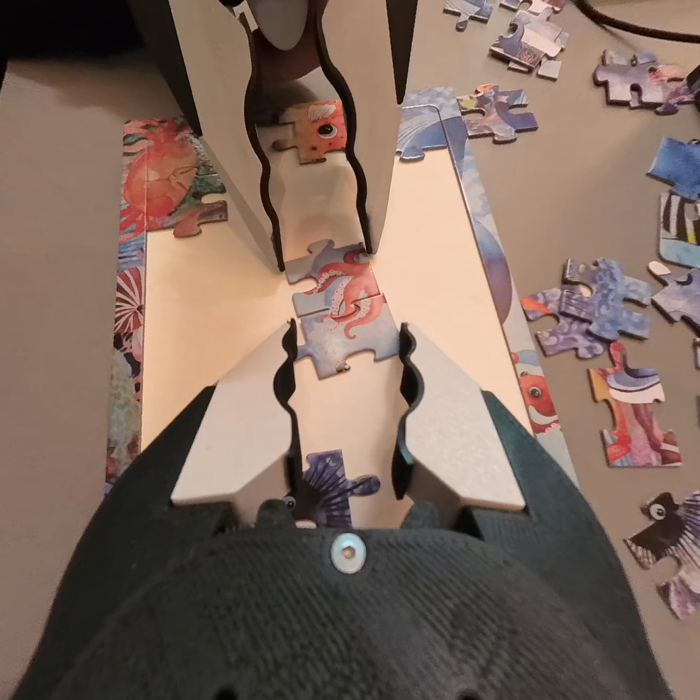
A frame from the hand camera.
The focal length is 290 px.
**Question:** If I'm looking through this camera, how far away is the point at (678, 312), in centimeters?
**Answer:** I'd say 15.7 cm.

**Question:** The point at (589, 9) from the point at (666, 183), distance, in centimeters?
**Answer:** Looks like 15.1 cm.

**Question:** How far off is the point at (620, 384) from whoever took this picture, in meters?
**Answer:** The depth is 0.148 m.

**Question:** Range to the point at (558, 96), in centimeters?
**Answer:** Roughly 19.9 cm.

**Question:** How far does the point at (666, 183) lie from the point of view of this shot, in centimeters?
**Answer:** It's roughly 18.0 cm from the lens.

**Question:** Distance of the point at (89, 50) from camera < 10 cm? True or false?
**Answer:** False

